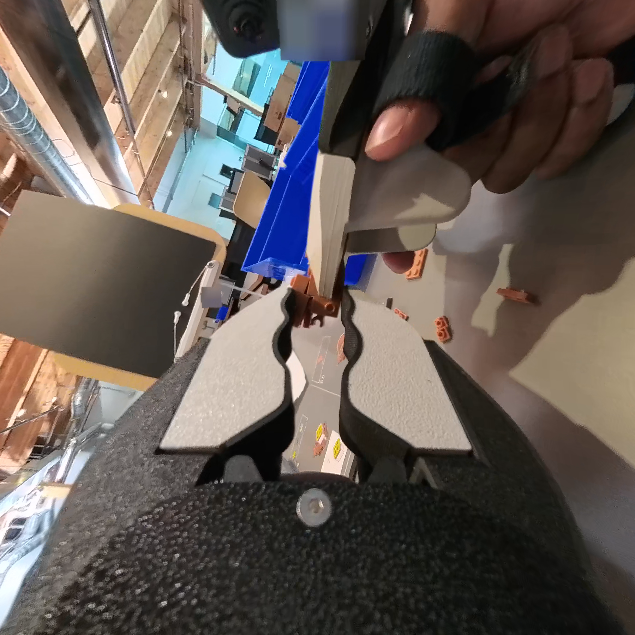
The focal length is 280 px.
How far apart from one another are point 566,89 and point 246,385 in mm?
162

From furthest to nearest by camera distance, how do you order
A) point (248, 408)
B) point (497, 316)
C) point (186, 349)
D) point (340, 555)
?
point (186, 349)
point (497, 316)
point (248, 408)
point (340, 555)

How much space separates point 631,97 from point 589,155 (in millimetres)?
24

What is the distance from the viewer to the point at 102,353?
1.748 feet

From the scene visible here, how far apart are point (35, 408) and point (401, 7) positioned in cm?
677.1

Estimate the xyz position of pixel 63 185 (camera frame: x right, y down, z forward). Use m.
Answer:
(-2.617, -1.367, 2.933)

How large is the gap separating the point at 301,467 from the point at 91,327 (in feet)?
1.61

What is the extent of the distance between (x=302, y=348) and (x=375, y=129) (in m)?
0.34

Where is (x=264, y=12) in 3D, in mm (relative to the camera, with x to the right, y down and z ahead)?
(-27, -154, 142)

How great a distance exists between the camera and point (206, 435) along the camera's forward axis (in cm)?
6.5

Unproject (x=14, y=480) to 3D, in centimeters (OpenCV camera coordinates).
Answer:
(-424.1, 228.6, 404.5)

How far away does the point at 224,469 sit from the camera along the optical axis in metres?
0.06

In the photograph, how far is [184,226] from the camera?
1.859 feet

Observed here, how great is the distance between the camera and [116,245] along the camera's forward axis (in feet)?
1.81

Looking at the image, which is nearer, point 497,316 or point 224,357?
point 224,357

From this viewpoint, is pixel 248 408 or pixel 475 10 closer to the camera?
pixel 248 408

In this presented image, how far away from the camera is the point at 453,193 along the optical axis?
10.7 cm

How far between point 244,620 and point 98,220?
27.74 inches

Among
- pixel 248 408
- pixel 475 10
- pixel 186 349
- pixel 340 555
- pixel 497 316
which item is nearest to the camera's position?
pixel 340 555

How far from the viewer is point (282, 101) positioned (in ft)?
7.52

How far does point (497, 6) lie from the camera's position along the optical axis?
97mm

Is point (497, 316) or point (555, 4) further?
point (497, 316)

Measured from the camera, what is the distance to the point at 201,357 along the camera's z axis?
86 millimetres
